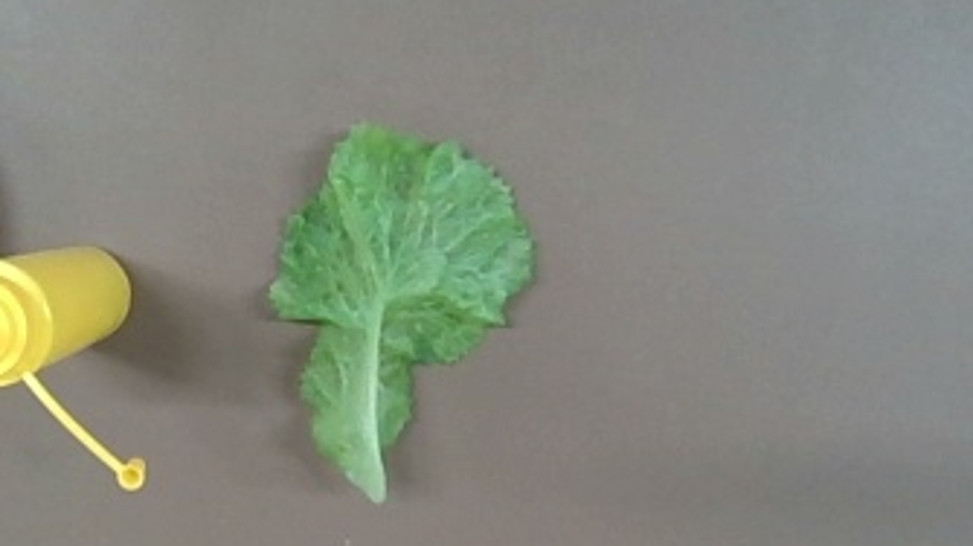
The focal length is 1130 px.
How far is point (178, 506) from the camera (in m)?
0.570
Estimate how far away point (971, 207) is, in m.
0.535
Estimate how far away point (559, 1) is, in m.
0.526
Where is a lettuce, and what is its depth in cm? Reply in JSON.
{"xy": [399, 286], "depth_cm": 52.6}
